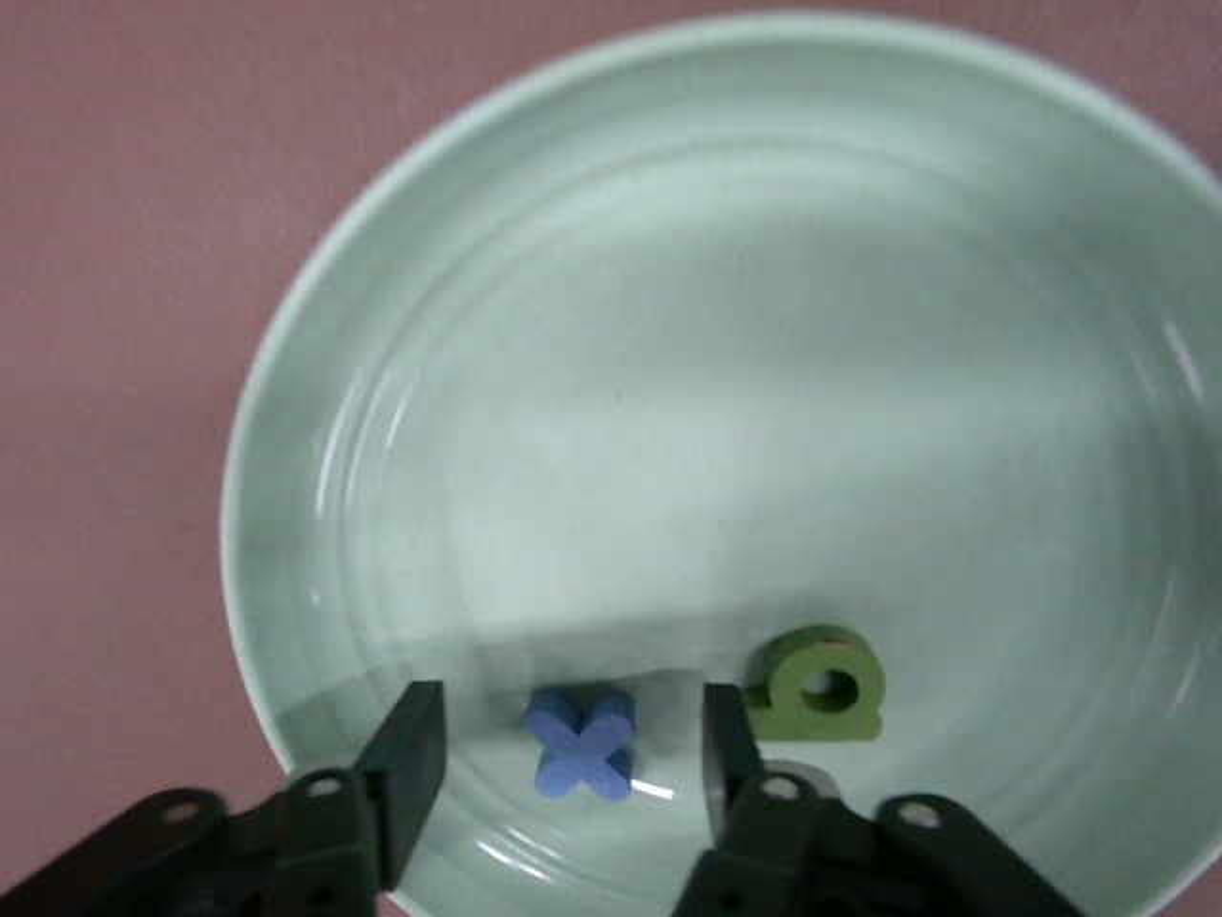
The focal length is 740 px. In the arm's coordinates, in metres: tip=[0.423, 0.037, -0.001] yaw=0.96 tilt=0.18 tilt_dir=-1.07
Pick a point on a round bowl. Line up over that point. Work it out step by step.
Round bowl: pixel (764, 440)
Where the gripper would land: (570, 746)
Gap right in the picture ≈ 0.041 m
Gap up in the picture ≈ 0.069 m
Picture right, in the arm's axes = (cos(yaw), sin(yaw)) = (cos(0.96), sin(0.96)) = (0.574, 0.819)
Picture up, in the arm's axes = (-sin(yaw), cos(yaw)) = (-0.819, 0.574)
Move = gap right × picture right + gap up × picture up = 0.041 × (0.574, 0.819) + 0.069 × (-0.819, 0.574) = (-0.033, 0.073) m
New position = tip + move = (0.423, 0.037) + (-0.033, 0.073) = (0.390, 0.110) m
Length of the move = √((-0.033)² + 0.073²) = 0.080 m
Lined up before the move (within 0.02 m)? 0.080 ≥ 0.02, so no
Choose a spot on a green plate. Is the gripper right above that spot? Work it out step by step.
Green plate: pixel (382, 383)
Where the gripper would land: (570, 746)
Gap right in the picture ≈ -0.035 m
Gap up in the picture ≈ 0.081 m
Picture right, in the arm's axes = (cos(yaw), sin(yaw)) = (cos(0.96), sin(0.96)) = (0.574, 0.819)
Picture up, in the arm's axes = (-sin(yaw), cos(yaw)) = (-0.819, 0.574)
Move = gap right × picture right + gap up × picture up = -0.035 × (0.574, 0.819) + 0.081 × (-0.819, 0.574) = (-0.086, 0.018) m
New position = tip + move = (0.423, 0.037) + (-0.086, 0.018) = (0.337, 0.055) m
Length of the move = √((-0.086)² + 0.018²) = 0.088 m
Lined up (within 0.02 m)? 0.088 ≥ 0.02, so no
